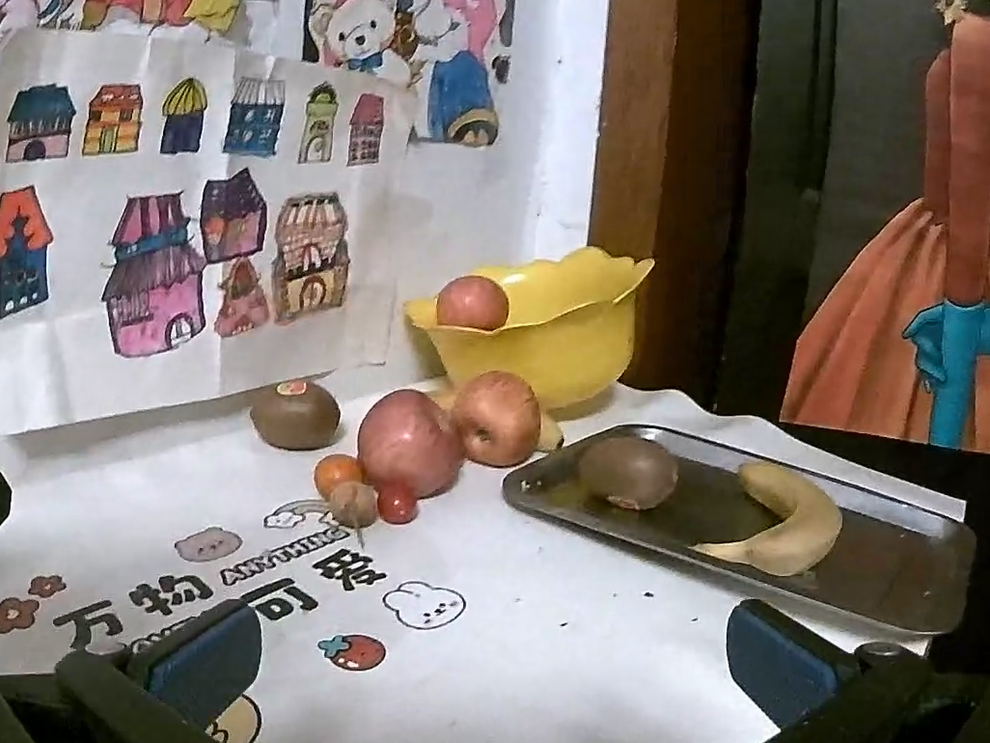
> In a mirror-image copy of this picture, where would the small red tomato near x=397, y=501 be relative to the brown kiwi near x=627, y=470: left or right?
Right.
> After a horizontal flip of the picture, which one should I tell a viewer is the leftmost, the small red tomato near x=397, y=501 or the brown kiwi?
The brown kiwi.
